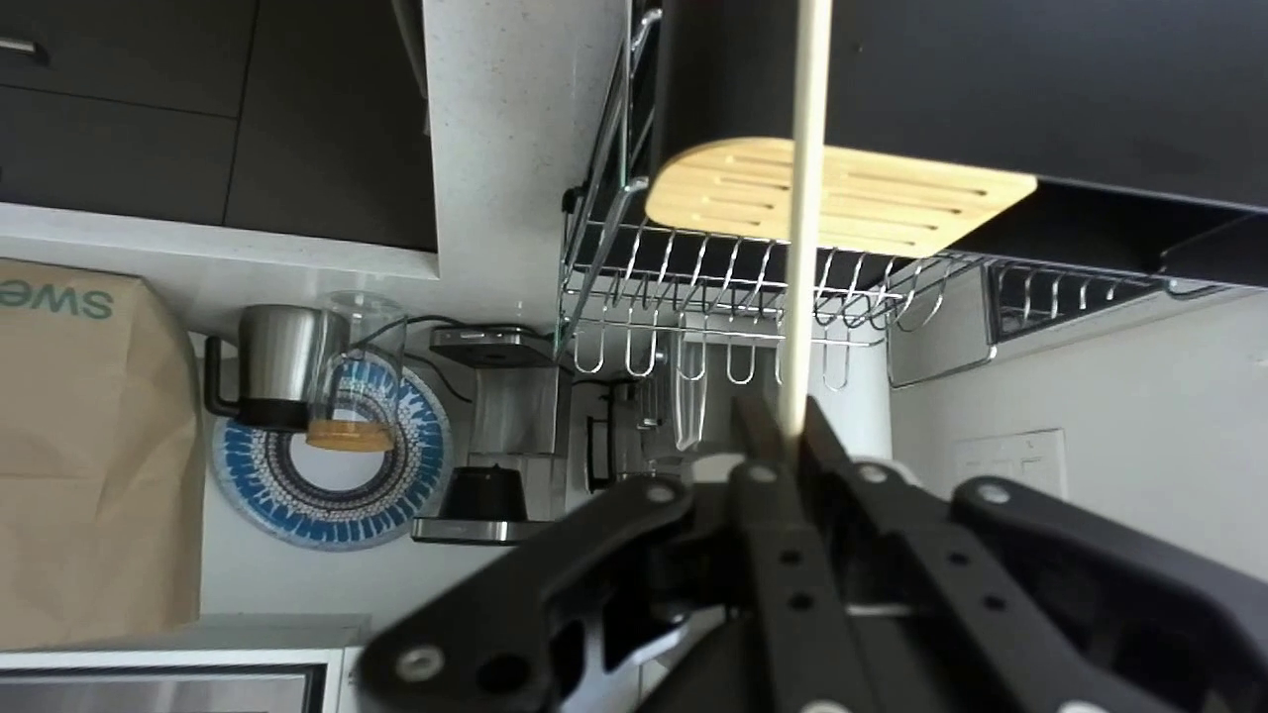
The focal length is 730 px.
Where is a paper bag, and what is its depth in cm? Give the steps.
Location: (103, 457)
Opposite edges: (102, 273), (102, 638)
Apparent span = 638 - 273 = 365 px
True span: about 48.0 cm
Depth = focal length * true span / apparent span = 730 * 48.0 / 365 = 96.0 cm
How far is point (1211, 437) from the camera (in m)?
0.616
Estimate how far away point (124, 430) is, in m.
0.978
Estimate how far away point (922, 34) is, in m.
0.222
